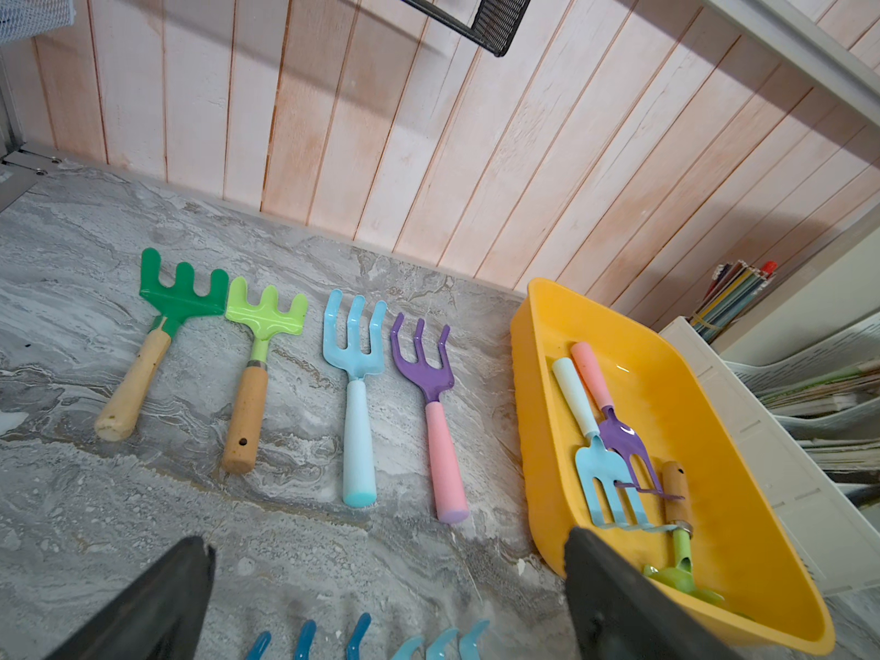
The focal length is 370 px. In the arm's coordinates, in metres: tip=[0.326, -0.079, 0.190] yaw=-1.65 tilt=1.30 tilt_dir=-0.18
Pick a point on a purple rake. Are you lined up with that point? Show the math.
Purple rake: pixel (423, 367)
Going straight down, the gripper lands at: (277, 659)
Offset right in the picture ≈ 0.106 m
Offset up in the picture ≈ 0.235 m
Picture right, in the arm's axes = (cos(yaw), sin(yaw)) = (cos(-1.65), sin(-1.65)) = (-0.079, -0.997)
Picture up, in the arm's axes = (-sin(yaw), cos(yaw)) = (0.997, -0.079)
Move = offset right * picture right + offset up * picture up = 0.106 * (-0.079, -0.997) + 0.235 * (0.997, -0.079) = (0.226, -0.124) m
Target = tip + move = (0.326, -0.079) + (0.226, -0.124) = (0.552, -0.203) m
Distance to move = sqrt(0.226^2 + (-0.124)^2) = 0.258 m
Lined up (within 0.02 m)? 0.258 >= 0.02, so no
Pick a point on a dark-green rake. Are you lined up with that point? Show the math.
Dark-green rake: pixel (179, 292)
Going straight down, the gripper lands at: (277, 659)
Offset right in the picture ≈ -0.141 m
Offset up in the picture ≈ 0.235 m
Picture right, in the arm's axes = (cos(yaw), sin(yaw)) = (cos(-1.65), sin(-1.65)) = (-0.079, -0.997)
Picture up, in the arm's axes = (-sin(yaw), cos(yaw)) = (0.997, -0.079)
Move = offset right * picture right + offset up * picture up = -0.141 * (-0.079, -0.997) + 0.235 * (0.997, -0.079) = (0.245, 0.122) m
Target = tip + move = (0.326, -0.079) + (0.245, 0.122) = (0.571, 0.043) m
Distance to move = sqrt(0.245^2 + 0.122^2) = 0.274 m
Lined up (within 0.02 m)? 0.274 >= 0.02, so no
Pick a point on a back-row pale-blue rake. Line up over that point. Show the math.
Back-row pale-blue rake: pixel (355, 342)
Going straight down, the gripper lands at: (277, 659)
Offset right in the picture ≈ 0.027 m
Offset up in the picture ≈ 0.242 m
Picture right, in the arm's axes = (cos(yaw), sin(yaw)) = (cos(-1.65), sin(-1.65)) = (-0.079, -0.997)
Picture up, in the arm's axes = (-sin(yaw), cos(yaw)) = (0.997, -0.079)
Move = offset right * picture right + offset up * picture up = 0.027 * (-0.079, -0.997) + 0.242 * (0.997, -0.079) = (0.239, -0.046) m
Target = tip + move = (0.326, -0.079) + (0.239, -0.046) = (0.565, -0.125) m
Distance to move = sqrt(0.239^2 + (-0.046)^2) = 0.243 m
Lined up to begin with (within 0.02 m)? 0.243 >= 0.02, so no
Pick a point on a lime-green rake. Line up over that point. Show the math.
Lime-green rake: pixel (267, 312)
Going straight down, the gripper lands at: (277, 659)
Offset right in the picture ≈ -0.064 m
Offset up in the picture ≈ 0.238 m
Picture right, in the arm's axes = (cos(yaw), sin(yaw)) = (cos(-1.65), sin(-1.65)) = (-0.079, -0.997)
Picture up, in the arm's axes = (-sin(yaw), cos(yaw)) = (0.997, -0.079)
Move = offset right * picture right + offset up * picture up = -0.064 * (-0.079, -0.997) + 0.238 * (0.997, -0.079) = (0.242, 0.045) m
Target = tip + move = (0.326, -0.079) + (0.242, 0.045) = (0.568, -0.034) m
Distance to move = sqrt(0.242^2 + 0.045^2) = 0.246 m
Lined up to begin with (within 0.02 m)? 0.246 >= 0.02, so no
